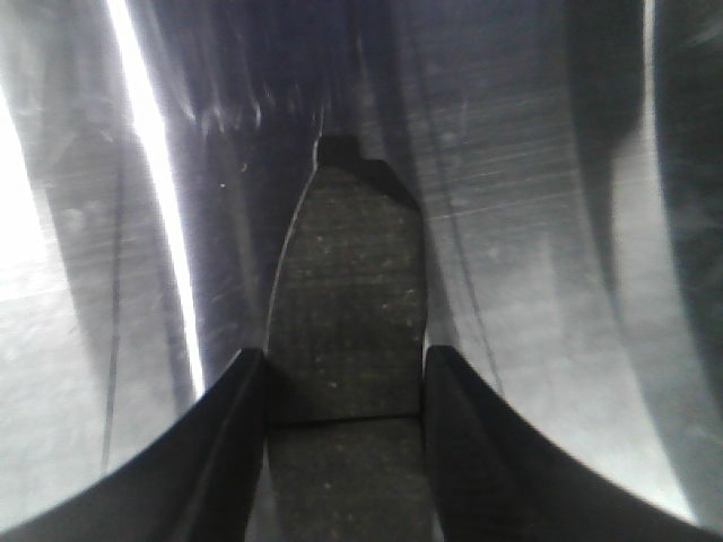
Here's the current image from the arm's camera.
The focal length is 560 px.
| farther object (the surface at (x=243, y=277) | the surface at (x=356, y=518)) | surface at (x=243, y=277) |
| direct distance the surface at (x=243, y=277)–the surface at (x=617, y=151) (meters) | 0.145 |
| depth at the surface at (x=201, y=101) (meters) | 0.201 |
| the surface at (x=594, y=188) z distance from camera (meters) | 0.205 |
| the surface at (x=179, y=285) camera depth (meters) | 0.199 |
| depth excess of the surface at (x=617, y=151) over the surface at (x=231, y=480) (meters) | 0.127 |
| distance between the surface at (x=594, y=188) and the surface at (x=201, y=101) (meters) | 0.146 |
